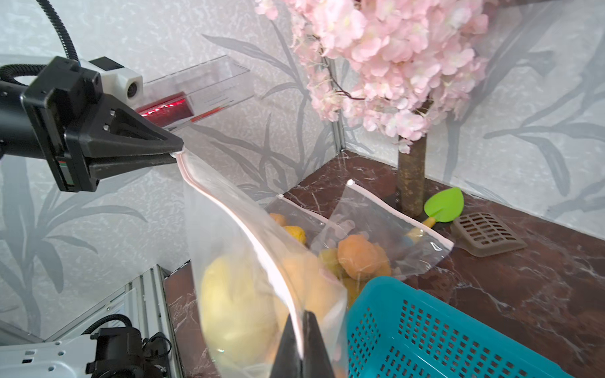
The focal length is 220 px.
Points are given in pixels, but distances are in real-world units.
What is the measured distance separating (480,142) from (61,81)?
2.242 ft

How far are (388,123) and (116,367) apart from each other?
21.50 inches

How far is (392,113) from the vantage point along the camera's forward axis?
1.324ft

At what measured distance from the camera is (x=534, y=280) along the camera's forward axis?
0.385 m

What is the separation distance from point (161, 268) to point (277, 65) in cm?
65.4

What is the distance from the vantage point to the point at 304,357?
67mm

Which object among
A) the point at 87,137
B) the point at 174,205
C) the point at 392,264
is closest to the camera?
the point at 87,137

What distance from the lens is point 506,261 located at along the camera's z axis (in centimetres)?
41.7

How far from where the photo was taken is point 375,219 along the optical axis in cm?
43.4

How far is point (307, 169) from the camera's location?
863mm

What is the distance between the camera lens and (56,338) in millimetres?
546

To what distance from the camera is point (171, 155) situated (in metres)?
0.240

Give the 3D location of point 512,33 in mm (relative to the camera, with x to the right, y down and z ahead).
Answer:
(359, -248, 393)

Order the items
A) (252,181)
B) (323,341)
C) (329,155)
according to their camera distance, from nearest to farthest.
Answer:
1. (323,341)
2. (252,181)
3. (329,155)

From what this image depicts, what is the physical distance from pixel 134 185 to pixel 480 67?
2.363 ft

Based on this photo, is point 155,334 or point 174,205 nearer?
point 155,334

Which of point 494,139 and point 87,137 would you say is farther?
point 494,139

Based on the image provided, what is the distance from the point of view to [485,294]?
1.268 feet

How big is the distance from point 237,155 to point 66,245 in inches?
17.61

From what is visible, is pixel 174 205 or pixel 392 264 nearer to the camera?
pixel 392 264

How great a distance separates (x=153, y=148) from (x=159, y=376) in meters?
0.405

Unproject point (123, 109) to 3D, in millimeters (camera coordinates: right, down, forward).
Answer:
(-179, -74, 223)

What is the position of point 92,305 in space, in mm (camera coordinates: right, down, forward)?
(-564, 291, 586)
